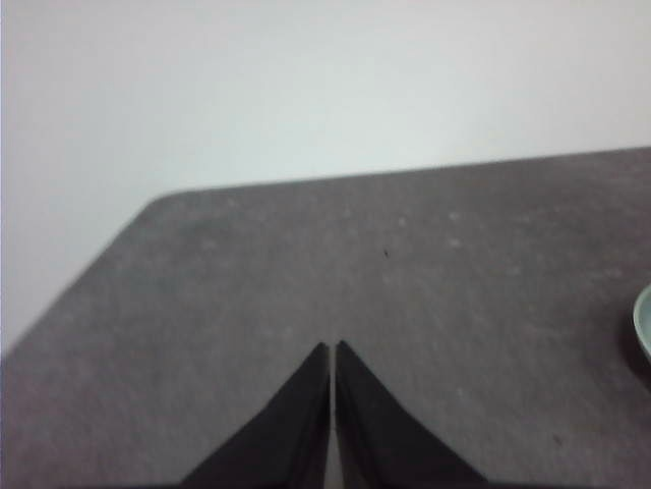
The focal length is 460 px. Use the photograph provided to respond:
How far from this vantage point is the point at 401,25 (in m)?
0.642

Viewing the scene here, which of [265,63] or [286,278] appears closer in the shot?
[286,278]

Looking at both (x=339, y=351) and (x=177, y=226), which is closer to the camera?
(x=339, y=351)

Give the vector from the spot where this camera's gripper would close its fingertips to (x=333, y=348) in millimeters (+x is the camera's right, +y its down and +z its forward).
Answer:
(-1, 52, 241)

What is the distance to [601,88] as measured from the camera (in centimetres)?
68.8

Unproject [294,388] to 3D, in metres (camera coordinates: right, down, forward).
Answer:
(-0.008, 0.030, 0.095)

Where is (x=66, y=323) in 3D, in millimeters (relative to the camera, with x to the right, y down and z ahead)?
(-246, 72, 429)

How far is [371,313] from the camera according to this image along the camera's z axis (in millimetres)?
402

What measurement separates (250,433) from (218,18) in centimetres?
66.5

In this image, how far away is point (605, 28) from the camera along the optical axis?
649 mm

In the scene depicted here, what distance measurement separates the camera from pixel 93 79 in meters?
0.660

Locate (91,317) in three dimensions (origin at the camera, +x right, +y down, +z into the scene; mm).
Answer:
(-226, 68, 434)

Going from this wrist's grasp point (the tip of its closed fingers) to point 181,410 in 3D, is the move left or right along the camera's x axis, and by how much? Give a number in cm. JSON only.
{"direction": "left", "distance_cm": 10.6}

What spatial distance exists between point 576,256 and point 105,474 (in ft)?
1.428

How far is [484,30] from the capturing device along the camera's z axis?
0.645 meters

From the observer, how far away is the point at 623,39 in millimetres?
658

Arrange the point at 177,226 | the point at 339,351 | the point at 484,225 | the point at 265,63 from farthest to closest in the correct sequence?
the point at 265,63
the point at 177,226
the point at 484,225
the point at 339,351

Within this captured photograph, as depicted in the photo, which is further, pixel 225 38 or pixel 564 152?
pixel 564 152

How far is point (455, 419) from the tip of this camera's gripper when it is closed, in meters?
0.203

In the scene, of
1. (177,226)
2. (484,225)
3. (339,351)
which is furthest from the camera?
(177,226)

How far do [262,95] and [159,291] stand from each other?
347 millimetres

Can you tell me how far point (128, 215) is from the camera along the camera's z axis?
745mm

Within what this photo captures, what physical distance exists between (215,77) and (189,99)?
49 millimetres

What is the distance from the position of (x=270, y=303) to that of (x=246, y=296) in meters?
0.028

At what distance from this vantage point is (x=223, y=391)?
0.332 meters

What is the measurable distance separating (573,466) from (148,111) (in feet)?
2.184

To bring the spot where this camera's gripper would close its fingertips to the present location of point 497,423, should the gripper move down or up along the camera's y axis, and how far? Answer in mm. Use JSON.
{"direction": "down", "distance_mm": 81}
